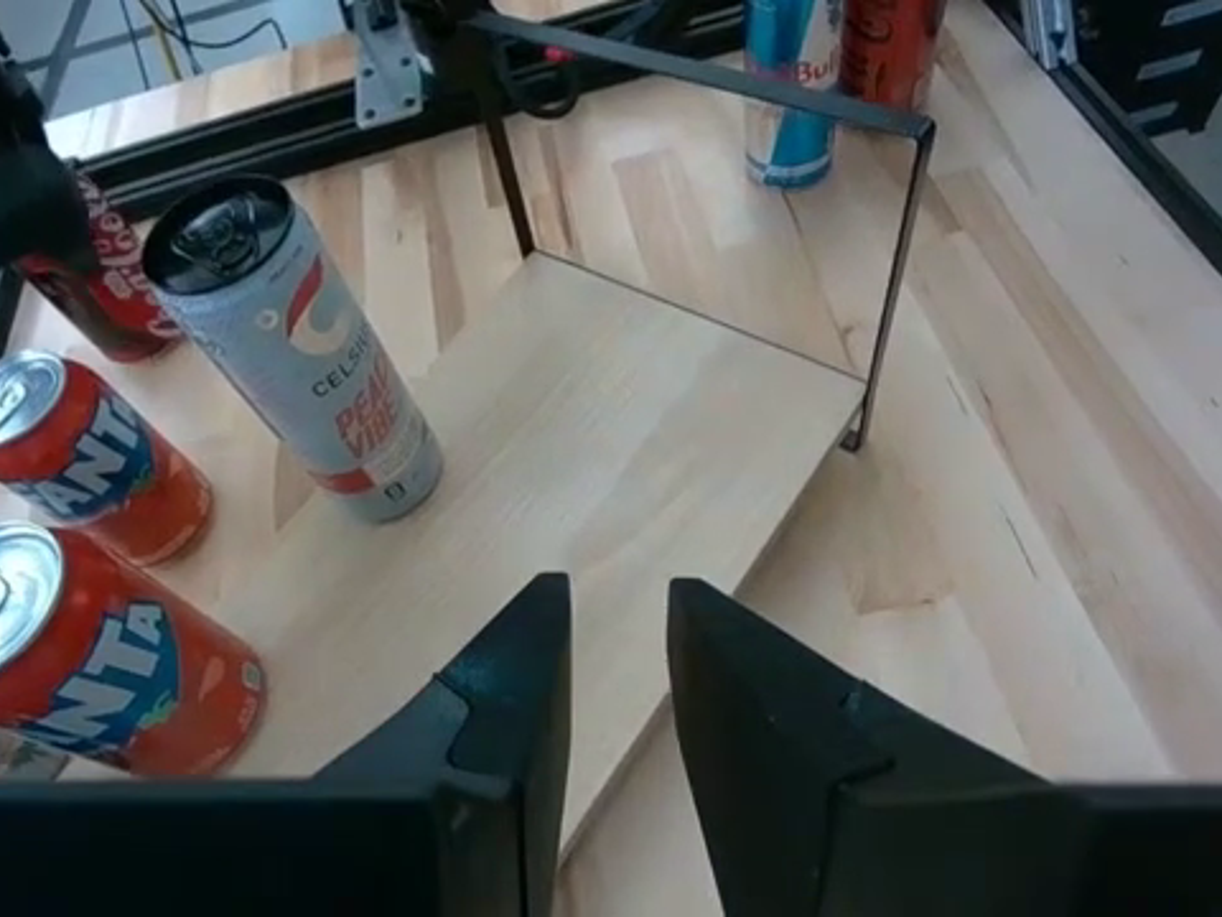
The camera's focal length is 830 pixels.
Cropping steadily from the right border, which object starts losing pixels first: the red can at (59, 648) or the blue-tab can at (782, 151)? The blue-tab can.
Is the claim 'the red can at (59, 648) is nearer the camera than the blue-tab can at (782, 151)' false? No.
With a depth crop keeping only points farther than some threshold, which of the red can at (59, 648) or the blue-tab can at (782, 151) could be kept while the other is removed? The blue-tab can.
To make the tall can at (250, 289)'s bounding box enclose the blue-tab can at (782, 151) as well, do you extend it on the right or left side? Right.
